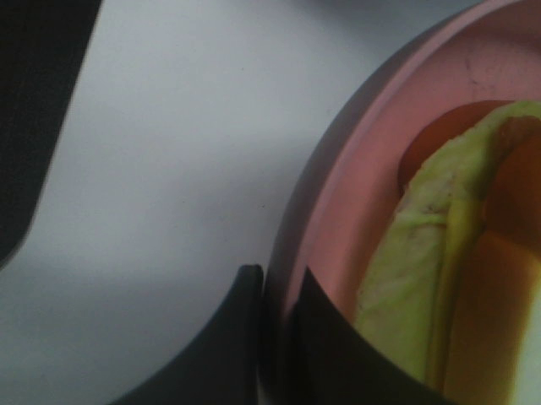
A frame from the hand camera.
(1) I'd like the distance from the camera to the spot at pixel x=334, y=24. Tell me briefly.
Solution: I'd say 299 mm.
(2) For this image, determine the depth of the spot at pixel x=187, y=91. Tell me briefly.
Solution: I'd estimate 250 mm.
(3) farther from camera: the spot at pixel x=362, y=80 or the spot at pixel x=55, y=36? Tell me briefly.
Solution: The spot at pixel x=362, y=80, I'd say.
